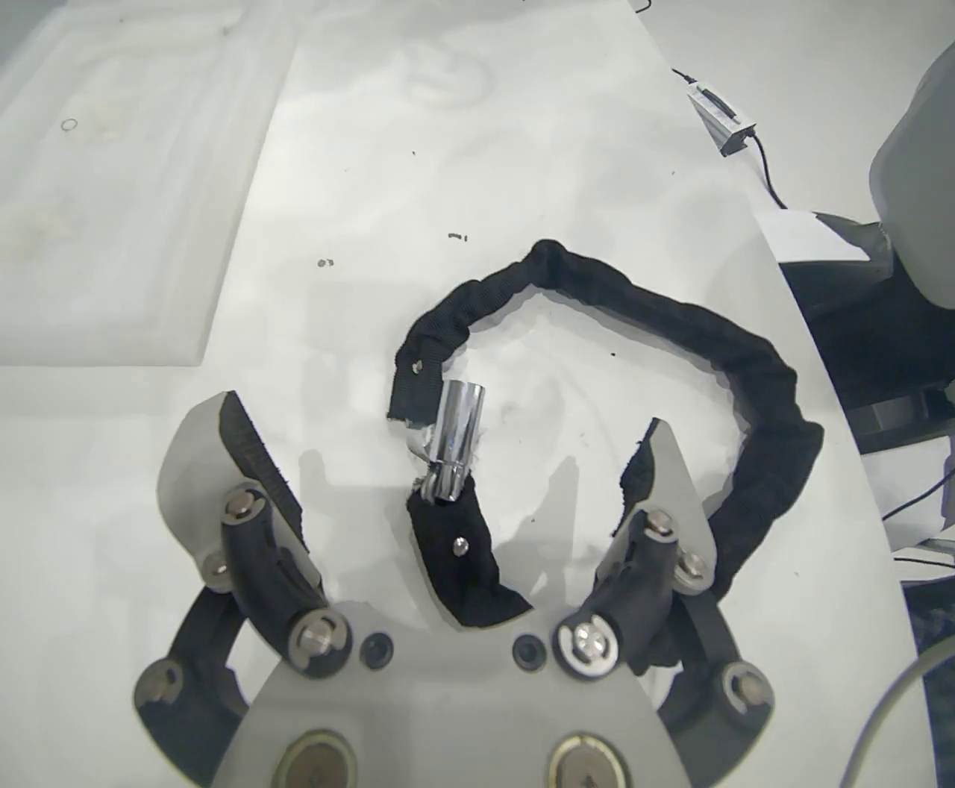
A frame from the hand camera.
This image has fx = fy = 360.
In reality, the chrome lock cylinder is 19 mm wide.
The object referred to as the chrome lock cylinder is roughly 49 mm long.
